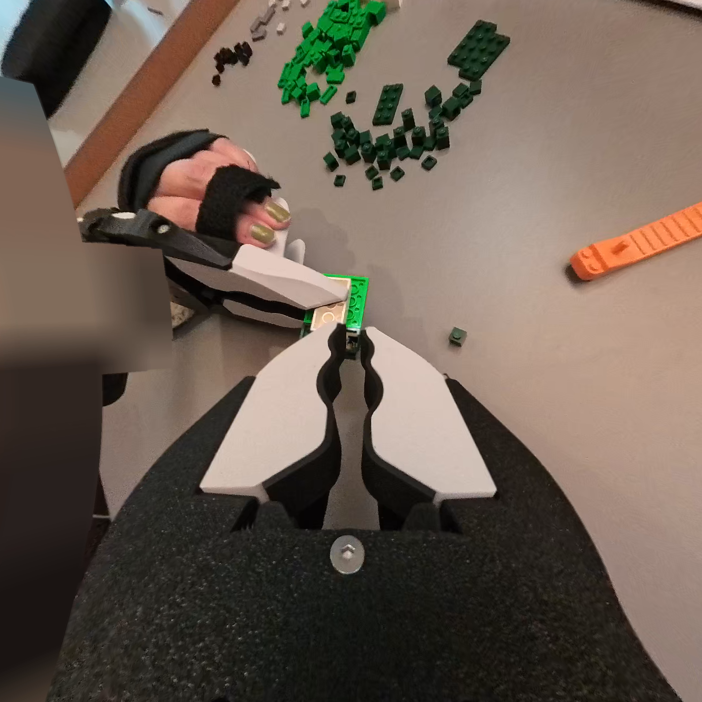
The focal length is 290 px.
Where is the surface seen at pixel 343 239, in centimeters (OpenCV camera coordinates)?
(-0.5, -8.6, 22.7)

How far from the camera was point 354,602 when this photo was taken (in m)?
0.044

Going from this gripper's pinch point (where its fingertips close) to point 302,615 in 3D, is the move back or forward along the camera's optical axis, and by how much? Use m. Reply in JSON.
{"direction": "back", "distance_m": 0.101}

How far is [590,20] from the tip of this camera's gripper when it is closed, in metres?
0.253

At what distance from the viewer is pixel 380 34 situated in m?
0.248

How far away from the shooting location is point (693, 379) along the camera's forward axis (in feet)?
0.455

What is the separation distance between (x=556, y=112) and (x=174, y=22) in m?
0.409

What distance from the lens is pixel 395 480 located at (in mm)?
67

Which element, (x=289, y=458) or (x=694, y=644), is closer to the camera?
(x=289, y=458)

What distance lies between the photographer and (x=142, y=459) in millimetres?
266

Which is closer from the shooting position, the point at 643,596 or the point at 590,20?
the point at 643,596

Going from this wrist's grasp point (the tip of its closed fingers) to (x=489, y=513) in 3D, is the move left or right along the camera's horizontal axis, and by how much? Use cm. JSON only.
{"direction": "right", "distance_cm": 2.8}

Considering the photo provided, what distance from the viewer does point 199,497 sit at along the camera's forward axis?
0.202 feet

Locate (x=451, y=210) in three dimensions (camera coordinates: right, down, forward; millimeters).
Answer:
(68, -95, 198)

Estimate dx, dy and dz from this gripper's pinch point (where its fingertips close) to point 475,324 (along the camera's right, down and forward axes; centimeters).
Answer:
(7.6, -0.6, 3.7)

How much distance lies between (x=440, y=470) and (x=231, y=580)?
0.045 m

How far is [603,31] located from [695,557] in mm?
291

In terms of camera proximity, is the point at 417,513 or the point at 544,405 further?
the point at 544,405

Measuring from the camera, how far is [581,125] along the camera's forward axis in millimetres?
177

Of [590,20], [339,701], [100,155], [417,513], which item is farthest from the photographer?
[100,155]

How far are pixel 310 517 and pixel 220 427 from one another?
0.497ft

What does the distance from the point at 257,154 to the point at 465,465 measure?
32.3 cm

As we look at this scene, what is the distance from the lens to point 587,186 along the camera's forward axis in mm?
170

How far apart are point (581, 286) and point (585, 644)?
172 millimetres

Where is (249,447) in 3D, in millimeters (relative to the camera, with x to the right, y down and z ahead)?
(-25, 24, 72)

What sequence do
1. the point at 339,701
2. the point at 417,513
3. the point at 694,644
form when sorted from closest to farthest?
the point at 339,701
the point at 417,513
the point at 694,644

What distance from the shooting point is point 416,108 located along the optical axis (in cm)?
22.2
